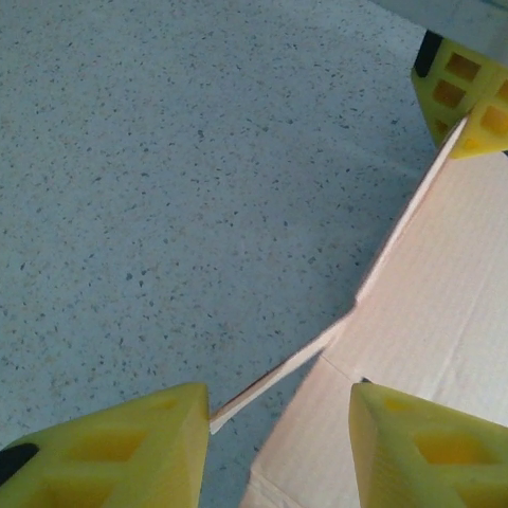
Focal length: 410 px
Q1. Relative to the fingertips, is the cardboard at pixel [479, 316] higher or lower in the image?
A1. higher

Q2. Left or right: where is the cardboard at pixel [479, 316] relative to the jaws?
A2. right

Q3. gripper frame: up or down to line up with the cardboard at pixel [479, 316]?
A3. down

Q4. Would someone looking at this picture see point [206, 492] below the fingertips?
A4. yes

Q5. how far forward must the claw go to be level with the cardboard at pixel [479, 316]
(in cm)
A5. 7.7 cm

